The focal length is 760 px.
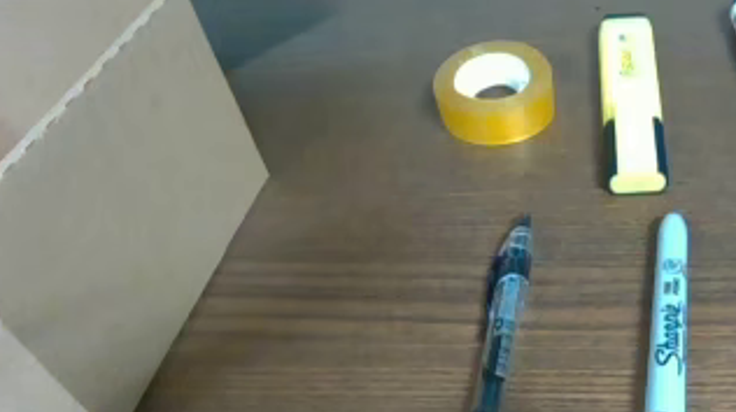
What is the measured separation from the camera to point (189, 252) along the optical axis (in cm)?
31.0

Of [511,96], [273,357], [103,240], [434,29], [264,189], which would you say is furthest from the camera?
[434,29]

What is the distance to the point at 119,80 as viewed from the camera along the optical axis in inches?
10.48

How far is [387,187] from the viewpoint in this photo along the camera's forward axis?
33.5 cm

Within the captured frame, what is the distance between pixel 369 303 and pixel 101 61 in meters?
0.125

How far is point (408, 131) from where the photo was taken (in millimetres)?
358

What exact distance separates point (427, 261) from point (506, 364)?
0.060 m

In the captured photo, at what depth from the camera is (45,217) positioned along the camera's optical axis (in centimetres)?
24.3

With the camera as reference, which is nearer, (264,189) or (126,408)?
(126,408)

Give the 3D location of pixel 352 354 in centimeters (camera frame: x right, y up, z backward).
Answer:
(-0.4, -5.4, -27.8)

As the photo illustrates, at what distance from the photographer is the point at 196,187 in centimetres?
31.1

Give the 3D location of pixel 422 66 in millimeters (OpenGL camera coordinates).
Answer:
(30, 73, -393)

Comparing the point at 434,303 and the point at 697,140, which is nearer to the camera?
the point at 434,303

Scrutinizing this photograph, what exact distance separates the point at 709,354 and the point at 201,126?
8.14 inches

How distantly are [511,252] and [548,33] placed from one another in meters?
0.156

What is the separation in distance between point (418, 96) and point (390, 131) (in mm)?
27

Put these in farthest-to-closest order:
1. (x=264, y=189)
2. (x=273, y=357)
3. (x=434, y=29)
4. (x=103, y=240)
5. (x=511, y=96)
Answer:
(x=434, y=29) > (x=264, y=189) > (x=511, y=96) > (x=273, y=357) > (x=103, y=240)

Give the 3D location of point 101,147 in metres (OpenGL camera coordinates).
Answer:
(-0.085, 0.019, -0.261)

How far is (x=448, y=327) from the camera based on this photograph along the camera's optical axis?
27.4 cm

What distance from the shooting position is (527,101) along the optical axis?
1.069 ft

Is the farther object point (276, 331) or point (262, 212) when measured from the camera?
point (262, 212)

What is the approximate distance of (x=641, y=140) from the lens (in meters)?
0.293

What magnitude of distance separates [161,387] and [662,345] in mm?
179
